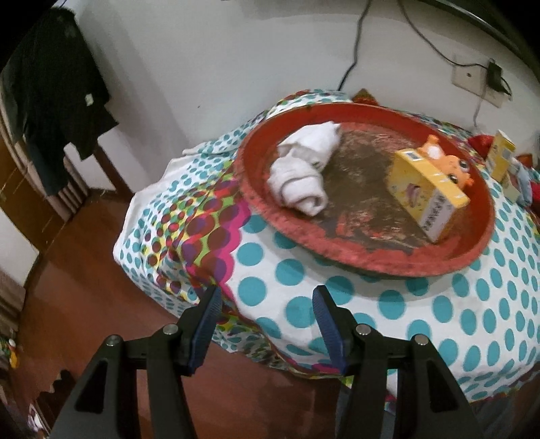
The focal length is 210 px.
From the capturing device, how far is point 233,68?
432mm

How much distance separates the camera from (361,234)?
0.174 meters

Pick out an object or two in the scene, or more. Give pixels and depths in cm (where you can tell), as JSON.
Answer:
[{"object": "red tray", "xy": [257, 199], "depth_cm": 16.7}, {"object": "yellow carton", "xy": [427, 189], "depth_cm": 14.1}, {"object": "orange toy", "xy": [451, 164]}, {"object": "white rolled towel", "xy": [302, 176], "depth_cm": 18.7}]

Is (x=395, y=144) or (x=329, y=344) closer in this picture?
(x=329, y=344)

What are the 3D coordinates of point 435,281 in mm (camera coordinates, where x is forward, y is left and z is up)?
(131, -145, -41)

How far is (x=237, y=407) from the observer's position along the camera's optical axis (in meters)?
0.537

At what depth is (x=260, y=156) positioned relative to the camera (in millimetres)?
266

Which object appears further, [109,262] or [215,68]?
[109,262]

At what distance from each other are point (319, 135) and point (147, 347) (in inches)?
9.25

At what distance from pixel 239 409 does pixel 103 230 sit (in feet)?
5.064

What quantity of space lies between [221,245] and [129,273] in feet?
1.193

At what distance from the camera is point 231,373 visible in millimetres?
624

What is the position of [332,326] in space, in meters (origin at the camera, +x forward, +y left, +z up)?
(0.081, -0.029, -0.041)

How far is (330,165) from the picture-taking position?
24.2 cm

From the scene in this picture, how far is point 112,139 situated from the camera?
2.773 ft

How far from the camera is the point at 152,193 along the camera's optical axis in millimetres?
508

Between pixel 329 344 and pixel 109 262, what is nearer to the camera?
pixel 329 344

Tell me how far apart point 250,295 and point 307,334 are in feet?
0.178
